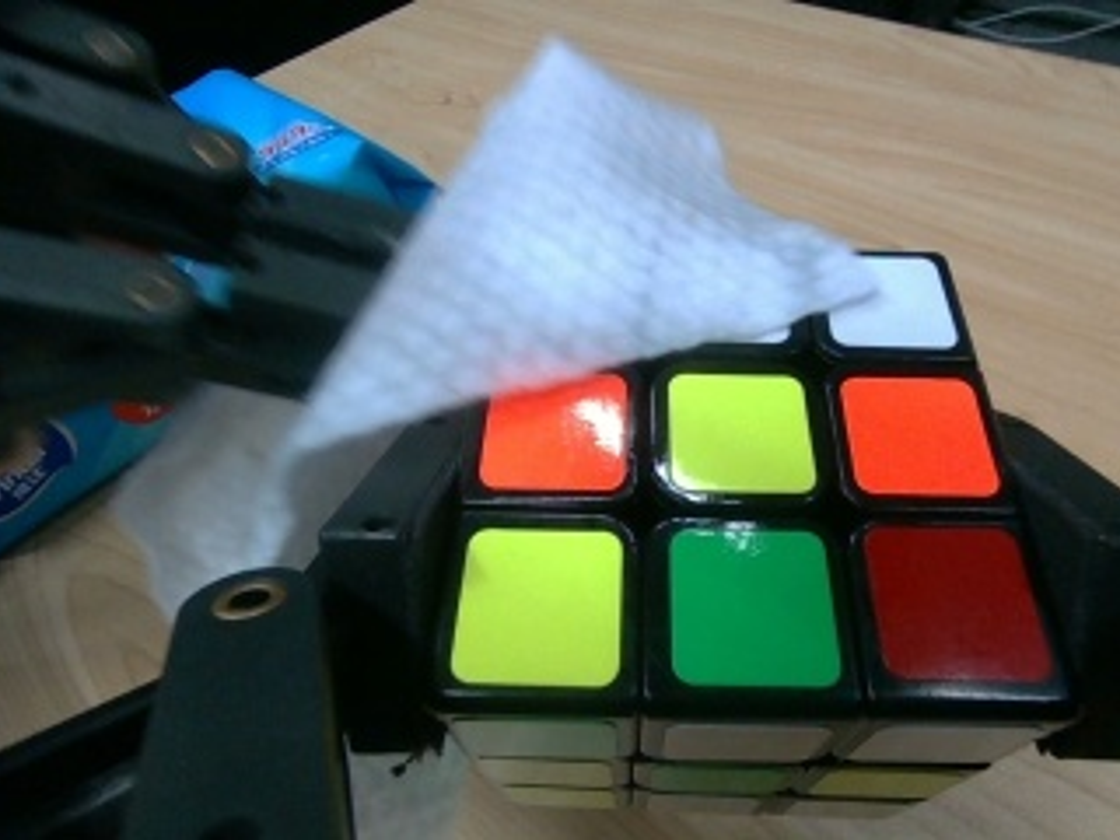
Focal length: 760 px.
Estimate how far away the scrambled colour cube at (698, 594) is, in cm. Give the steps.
True span: about 6.4 cm
Endpoints: (435, 682), (1013, 489)
Span in pixels = sqrt((1013 - 435)^2 + (682 - 489)^2) = 609 px
Distance from the camera = focal length * true span / span in pixels = 760 * 6.4 / 609 = 8.0 cm
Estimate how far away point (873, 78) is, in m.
0.395
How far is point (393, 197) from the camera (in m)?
0.302
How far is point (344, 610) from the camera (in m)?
0.072
